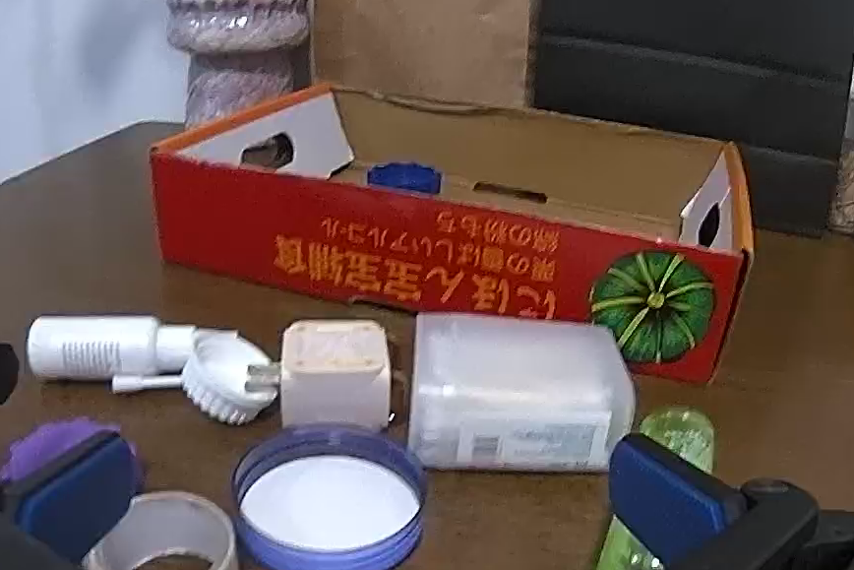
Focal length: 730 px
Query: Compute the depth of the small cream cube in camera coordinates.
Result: 28.5 cm
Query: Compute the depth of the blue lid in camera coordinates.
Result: 25.4 cm
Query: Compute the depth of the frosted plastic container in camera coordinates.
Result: 26.2 cm
